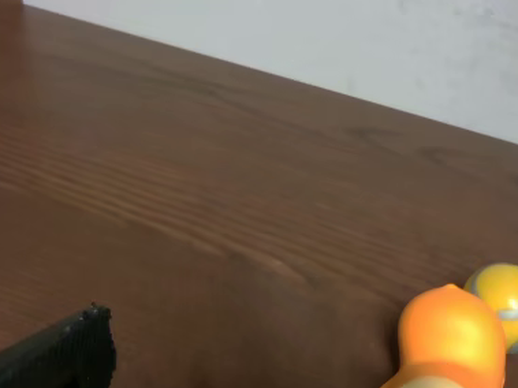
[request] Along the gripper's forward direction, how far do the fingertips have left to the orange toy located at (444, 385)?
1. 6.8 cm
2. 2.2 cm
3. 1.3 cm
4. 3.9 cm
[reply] 1. 6.8 cm
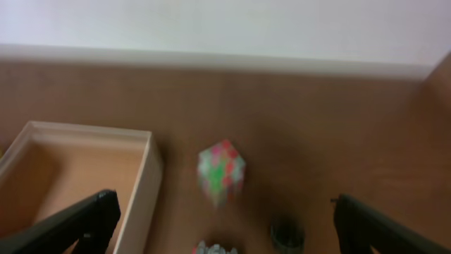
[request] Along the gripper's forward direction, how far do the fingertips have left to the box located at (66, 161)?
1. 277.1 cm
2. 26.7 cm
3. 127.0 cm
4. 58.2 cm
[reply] 2. 26.7 cm
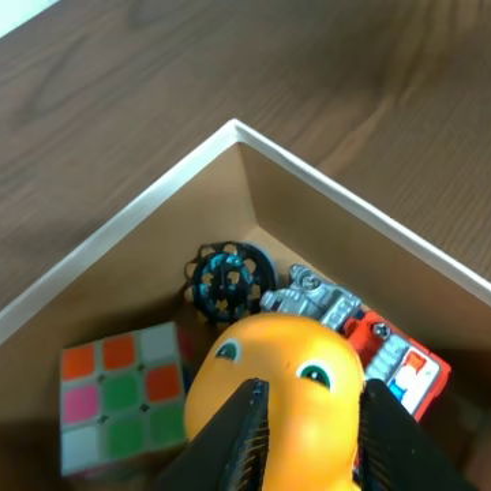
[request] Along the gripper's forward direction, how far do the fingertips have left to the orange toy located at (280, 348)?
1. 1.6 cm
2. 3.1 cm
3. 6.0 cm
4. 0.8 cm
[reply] 2. 3.1 cm
